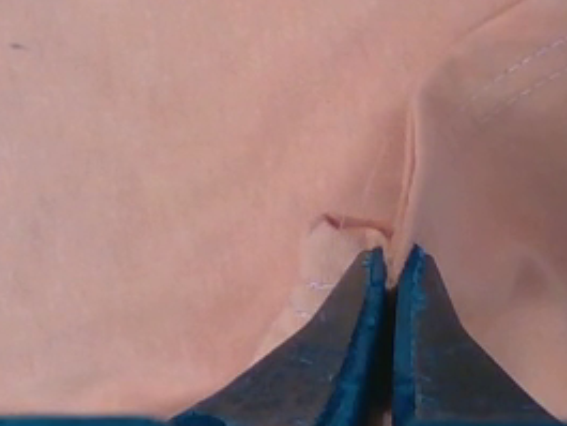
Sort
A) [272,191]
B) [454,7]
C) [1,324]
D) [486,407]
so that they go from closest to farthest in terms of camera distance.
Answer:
[486,407] < [454,7] < [272,191] < [1,324]

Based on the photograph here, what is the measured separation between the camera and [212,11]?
192mm

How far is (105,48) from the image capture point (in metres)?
0.20

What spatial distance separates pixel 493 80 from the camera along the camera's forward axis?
18.1 centimetres

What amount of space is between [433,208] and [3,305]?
112 millimetres

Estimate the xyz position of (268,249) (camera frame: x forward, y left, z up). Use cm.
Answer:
(20.7, 0.3, -0.9)

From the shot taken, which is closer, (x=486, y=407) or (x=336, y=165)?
(x=486, y=407)

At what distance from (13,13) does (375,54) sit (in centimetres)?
8.2

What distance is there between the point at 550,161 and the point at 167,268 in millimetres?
96

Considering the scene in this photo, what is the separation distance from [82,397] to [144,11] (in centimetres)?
10.0

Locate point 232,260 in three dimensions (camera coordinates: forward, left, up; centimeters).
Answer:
(21.0, 1.2, -1.1)

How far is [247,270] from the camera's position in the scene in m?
0.21

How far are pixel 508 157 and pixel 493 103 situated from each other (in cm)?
1.3

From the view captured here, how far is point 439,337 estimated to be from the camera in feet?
0.34

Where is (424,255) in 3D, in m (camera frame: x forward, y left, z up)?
(0.143, -0.024, -0.007)

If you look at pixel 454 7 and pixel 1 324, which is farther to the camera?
pixel 1 324

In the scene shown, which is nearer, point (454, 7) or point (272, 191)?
point (454, 7)

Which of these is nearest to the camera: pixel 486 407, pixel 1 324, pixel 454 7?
pixel 486 407

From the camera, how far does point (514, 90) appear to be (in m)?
0.18

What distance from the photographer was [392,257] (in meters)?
0.19

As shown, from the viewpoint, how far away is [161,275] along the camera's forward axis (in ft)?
0.70

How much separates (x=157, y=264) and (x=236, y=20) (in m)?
0.06

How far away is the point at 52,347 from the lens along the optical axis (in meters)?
0.23
